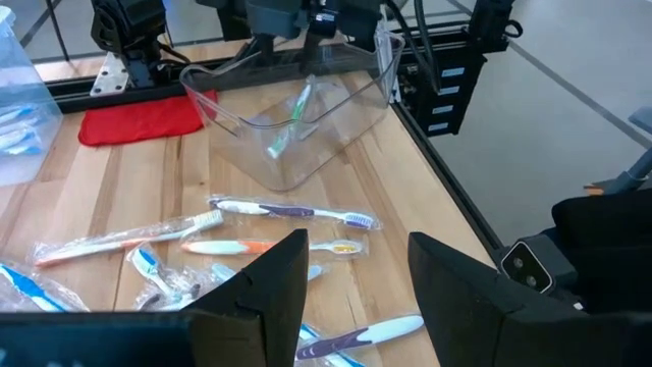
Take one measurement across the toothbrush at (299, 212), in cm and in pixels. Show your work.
Real span ~ 19.1 cm
Endpoints: (210, 202), (377, 222)
Apparent span = sqrt((377 - 210)**2 + (222 - 202)**2) = 168 px
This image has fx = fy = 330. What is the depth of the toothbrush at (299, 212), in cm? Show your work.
Distance from the camera = focal length * real span / apparent span = 330 * 19.1 / 168 = 37.5 cm
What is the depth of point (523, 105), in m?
1.920
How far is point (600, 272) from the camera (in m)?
0.481
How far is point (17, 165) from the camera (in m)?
0.403
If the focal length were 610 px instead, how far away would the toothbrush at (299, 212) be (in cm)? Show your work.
Distance from the camera = focal length * real span / apparent span = 610 * 19.1 / 168 = 69.4 cm
